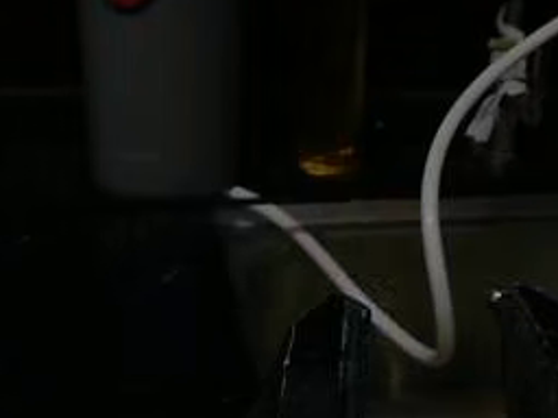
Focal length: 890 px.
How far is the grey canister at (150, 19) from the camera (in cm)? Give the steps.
True size ≈ 10.8 cm
Opposite edges: (80, 24), (237, 15)
Apparent size = sqrt((237 - 80)^2 + (24 - 15)^2) = 157 px
Distance = focal length * true size / apparent size = 890 * 10.8 / 157 = 61.2 cm
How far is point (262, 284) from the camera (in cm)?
65.0
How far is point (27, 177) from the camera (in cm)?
67.2
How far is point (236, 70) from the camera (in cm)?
63.8
